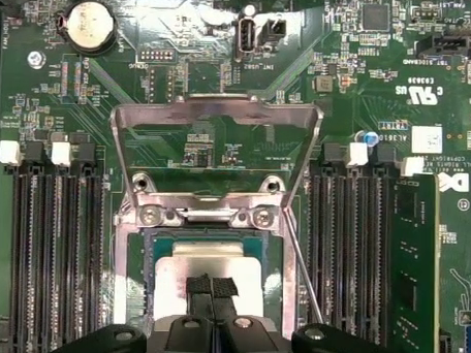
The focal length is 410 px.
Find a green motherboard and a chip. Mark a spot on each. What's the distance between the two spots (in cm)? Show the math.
Green motherboard: pixel (328, 156), depth ~ 16.0 cm
Chip: pixel (375, 13), depth ~ 17.7 cm
Gap in the image plane ~ 6.7 cm
Depth gap = 17.7 - 16.0 = 1.7 cm
Distance = sqrt(gap in the image plane**2 + depth gap**2) = sqrt(6.7**2 + 1.7**2) = 6.9 cm
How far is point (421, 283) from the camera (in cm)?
14.7
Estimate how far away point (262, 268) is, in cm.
16.9
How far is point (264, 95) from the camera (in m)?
0.176
